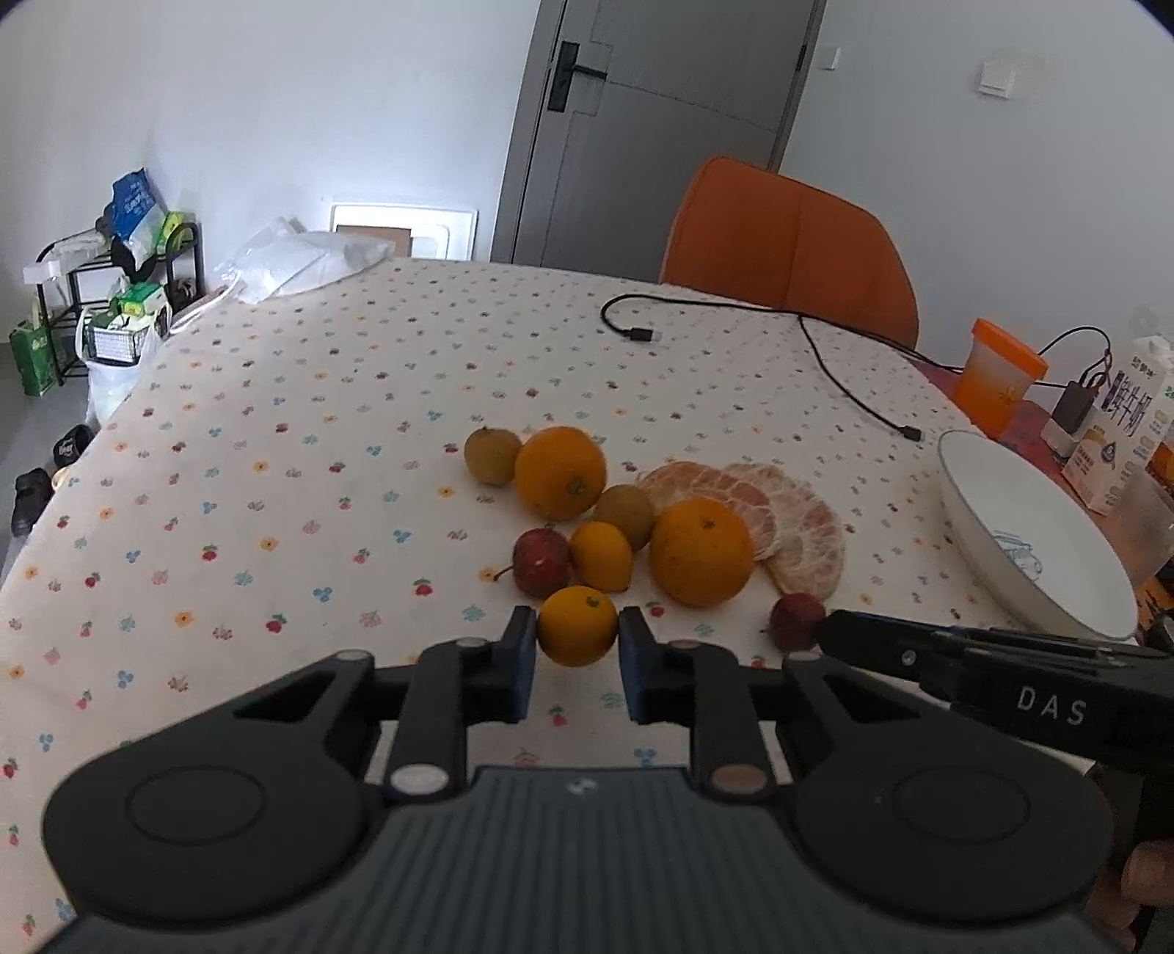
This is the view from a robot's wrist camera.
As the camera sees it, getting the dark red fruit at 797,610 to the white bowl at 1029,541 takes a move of 26 cm right, 1 cm up and 11 cm forward.
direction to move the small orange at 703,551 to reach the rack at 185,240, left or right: left
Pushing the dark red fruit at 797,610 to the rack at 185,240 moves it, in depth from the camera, farther
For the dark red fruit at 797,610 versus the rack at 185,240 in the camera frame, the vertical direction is down.
